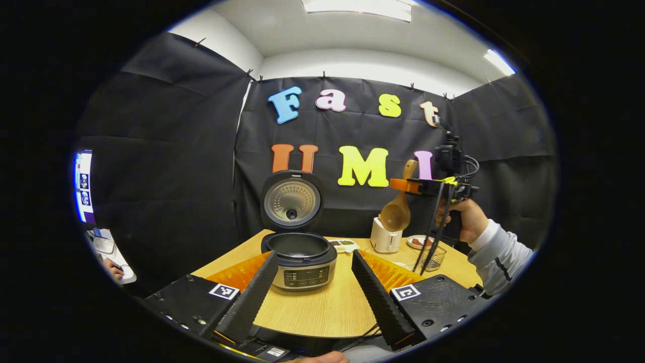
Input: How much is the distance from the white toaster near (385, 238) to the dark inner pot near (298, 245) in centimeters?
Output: roughly 38.1 cm
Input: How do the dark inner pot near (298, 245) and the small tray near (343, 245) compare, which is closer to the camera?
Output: the dark inner pot
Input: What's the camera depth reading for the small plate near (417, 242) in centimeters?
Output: roughly 69.2 cm
